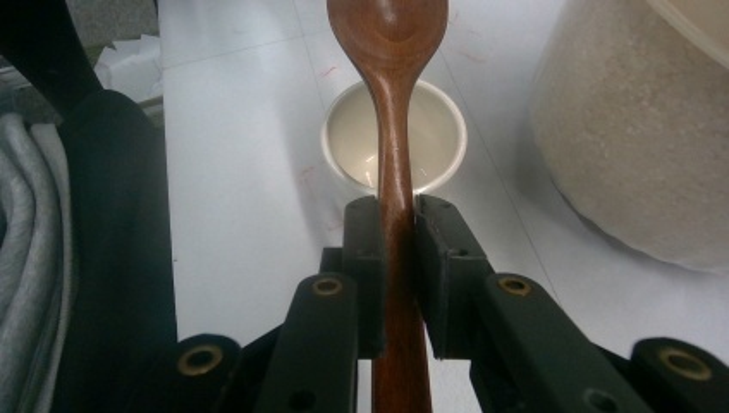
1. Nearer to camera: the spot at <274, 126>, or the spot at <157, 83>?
The spot at <274, 126>.
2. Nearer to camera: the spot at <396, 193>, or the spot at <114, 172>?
The spot at <396, 193>.
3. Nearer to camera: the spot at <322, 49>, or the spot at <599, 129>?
The spot at <599, 129>.
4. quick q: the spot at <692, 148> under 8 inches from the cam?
Yes.
